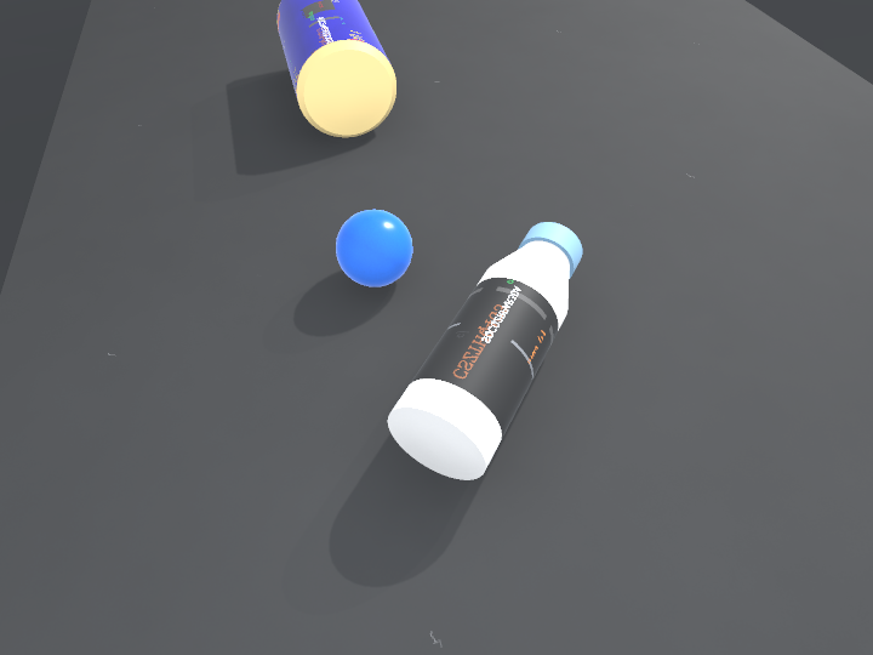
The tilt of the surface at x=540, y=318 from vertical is 43°.
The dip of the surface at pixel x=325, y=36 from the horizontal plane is 13°.
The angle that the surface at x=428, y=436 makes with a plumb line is 0°.
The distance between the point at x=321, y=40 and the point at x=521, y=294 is 23.1 centimeters.
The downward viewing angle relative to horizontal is 48°.
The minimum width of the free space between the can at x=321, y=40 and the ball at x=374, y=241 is 11.9 centimeters.
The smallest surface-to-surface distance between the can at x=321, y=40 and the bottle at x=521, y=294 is 16.0 centimeters.
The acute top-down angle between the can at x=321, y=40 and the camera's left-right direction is 74°.
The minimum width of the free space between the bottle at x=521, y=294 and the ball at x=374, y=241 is 4.2 centimeters.
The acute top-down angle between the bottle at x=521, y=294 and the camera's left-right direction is 62°.
